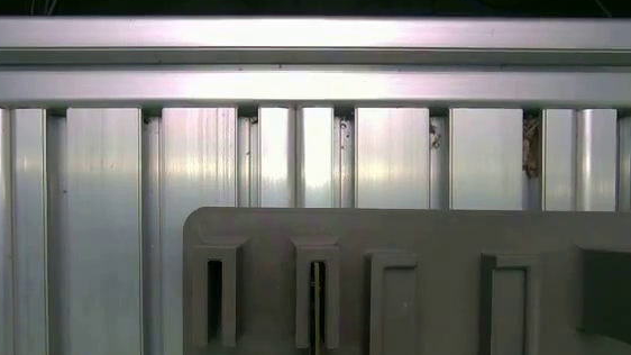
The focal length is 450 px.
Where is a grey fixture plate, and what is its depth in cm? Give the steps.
Location: (454, 335)
Edges: (184, 342), (581, 348)
Span in pixels = √((581 - 184)² + (348 - 342)²) = 397 px
Actual span ≈ 16.1 cm
Distance from the camera = focal length × actual span / span in pixels = 450 × 16.1 / 397 = 18.2 cm
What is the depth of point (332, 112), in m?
0.186
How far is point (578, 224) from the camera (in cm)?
17.9
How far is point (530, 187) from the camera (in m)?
0.188
